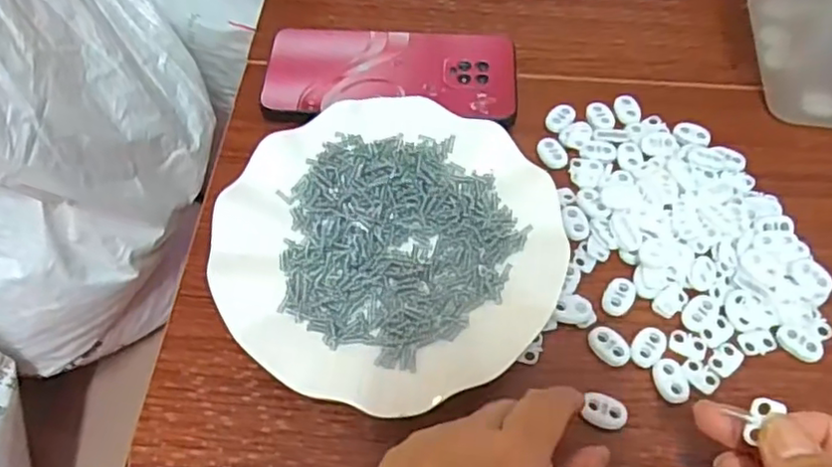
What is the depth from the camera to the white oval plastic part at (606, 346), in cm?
33.1
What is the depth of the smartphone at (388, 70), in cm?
42.2
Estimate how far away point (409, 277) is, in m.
0.34
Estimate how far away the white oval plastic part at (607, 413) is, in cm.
31.3
